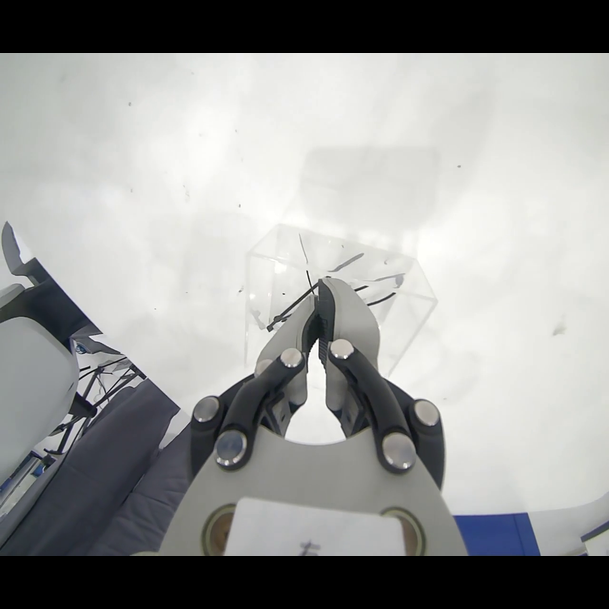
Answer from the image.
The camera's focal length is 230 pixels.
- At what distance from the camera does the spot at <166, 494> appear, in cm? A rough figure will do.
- Approx. 55 cm
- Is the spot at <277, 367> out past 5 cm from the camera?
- Yes
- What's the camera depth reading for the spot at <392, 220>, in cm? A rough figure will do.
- Approx. 13 cm
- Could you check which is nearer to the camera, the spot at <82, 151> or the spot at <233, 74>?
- The spot at <233, 74>
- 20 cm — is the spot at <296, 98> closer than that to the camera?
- Yes
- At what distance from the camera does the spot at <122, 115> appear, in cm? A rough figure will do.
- Approx. 12 cm
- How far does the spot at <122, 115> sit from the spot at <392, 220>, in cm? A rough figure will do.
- Approx. 16 cm
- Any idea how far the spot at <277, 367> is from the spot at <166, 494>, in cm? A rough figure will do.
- Approx. 78 cm
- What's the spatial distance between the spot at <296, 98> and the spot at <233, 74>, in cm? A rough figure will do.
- Approx. 3 cm
